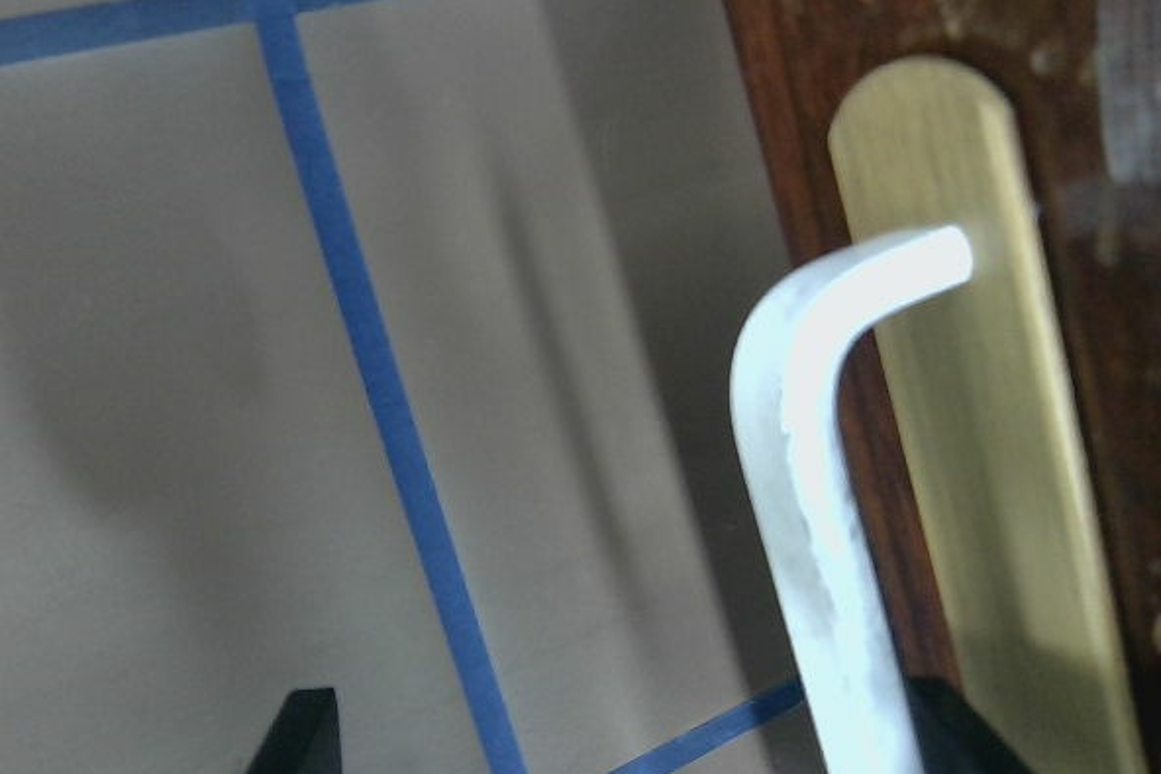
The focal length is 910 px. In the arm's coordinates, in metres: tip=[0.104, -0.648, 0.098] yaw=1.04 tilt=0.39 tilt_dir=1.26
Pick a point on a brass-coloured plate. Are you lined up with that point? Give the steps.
Brass-coloured plate: pixel (922, 134)
Going straight down, the gripper lands at: (453, 576)
Error right in the image ≈ 0.044 m
Error up in the image ≈ 0.097 m
Image right, in the arm's axes = (cos(yaw), sin(yaw)) = (cos(1.04), sin(1.04)) = (0.506, 0.862)
Image up, in the arm's axes = (-sin(yaw), cos(yaw)) = (-0.862, 0.506)
Move = error right × image right + error up × image up = 0.044 × (0.506, 0.862) + 0.097 × (-0.862, 0.506) = (-0.061, 0.087) m
New position = tip + move = (0.104, -0.648) + (-0.061, 0.087) = (0.043, -0.561) m
Length of the move = √((-0.061)² + 0.087²) = 0.106 m
Lined up (within 0.02 m)? 0.106 ≥ 0.02, so no
